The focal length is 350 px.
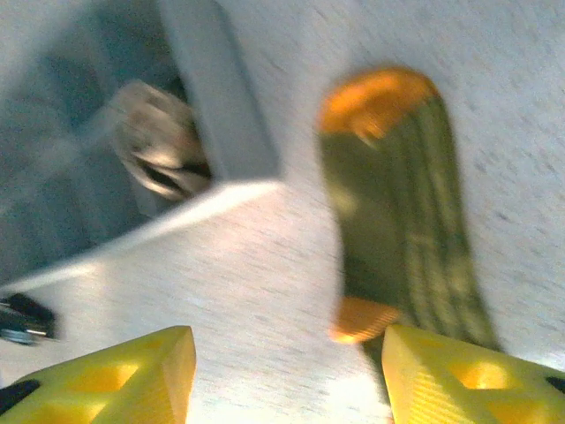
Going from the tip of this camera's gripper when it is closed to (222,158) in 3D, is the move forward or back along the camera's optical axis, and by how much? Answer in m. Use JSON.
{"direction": "forward", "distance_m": 0.106}

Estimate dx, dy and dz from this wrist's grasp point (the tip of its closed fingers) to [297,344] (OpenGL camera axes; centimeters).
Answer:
(1.0, -6.8, -18.1)

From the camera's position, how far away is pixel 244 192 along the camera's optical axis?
0.245m

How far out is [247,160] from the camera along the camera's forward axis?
22.4 centimetres

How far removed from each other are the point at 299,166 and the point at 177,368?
7.61 inches

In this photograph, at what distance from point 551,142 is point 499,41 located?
63 mm

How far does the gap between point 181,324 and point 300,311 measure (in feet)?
0.434

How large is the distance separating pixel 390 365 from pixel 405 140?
0.495ft

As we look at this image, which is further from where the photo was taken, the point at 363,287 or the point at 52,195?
the point at 52,195

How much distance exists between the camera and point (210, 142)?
0.193 m

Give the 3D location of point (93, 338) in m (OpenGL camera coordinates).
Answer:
(-0.225, -0.145, -0.404)

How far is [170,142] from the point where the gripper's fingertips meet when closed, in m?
0.143

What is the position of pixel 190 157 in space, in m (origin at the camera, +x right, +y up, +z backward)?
(-0.056, 0.035, -0.208)

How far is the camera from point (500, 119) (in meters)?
0.194

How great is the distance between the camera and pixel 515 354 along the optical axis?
20.4 centimetres

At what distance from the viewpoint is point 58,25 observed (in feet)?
0.788

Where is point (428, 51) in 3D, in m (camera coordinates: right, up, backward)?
(0.087, 0.099, -0.207)

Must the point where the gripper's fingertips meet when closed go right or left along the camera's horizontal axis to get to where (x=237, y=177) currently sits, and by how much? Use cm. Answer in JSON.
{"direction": "left", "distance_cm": 2.9}

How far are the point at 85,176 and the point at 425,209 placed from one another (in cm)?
24.1

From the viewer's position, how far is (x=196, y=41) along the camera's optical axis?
213mm

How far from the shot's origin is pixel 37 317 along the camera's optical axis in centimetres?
42.8

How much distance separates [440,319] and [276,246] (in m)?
0.125

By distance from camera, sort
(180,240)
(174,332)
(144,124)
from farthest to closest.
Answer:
(180,240) > (144,124) > (174,332)

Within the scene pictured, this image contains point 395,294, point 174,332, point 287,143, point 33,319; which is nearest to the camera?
point 174,332

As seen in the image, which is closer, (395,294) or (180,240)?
(395,294)

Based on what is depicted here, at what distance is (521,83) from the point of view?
0.188 metres

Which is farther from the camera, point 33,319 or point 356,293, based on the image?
point 33,319
